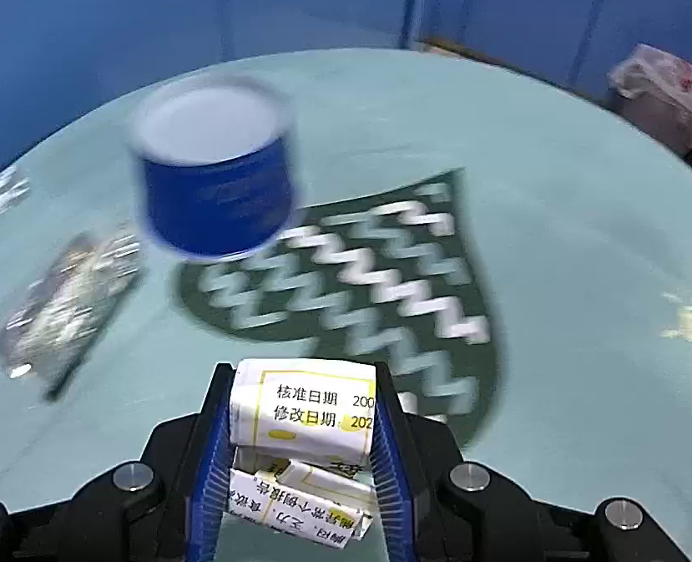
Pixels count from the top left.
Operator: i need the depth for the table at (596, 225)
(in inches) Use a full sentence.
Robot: The distance between the lens and the table at (596, 225) is 10.4 inches.
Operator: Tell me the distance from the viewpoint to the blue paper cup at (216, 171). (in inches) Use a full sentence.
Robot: Looking through the camera, the blue paper cup at (216, 171) is about 7.8 inches away.
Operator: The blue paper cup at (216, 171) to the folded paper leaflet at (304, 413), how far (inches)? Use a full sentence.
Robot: Between the blue paper cup at (216, 171) and the folded paper leaflet at (304, 413), the distance is 5.0 inches.
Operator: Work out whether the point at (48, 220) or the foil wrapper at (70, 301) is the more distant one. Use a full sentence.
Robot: In terms of distance to the camera, between the point at (48, 220) and the foil wrapper at (70, 301) the larger belongs to the point at (48, 220).
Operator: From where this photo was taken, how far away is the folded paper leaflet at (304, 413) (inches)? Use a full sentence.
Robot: Measured from the camera, the folded paper leaflet at (304, 413) is 3.9 inches away.
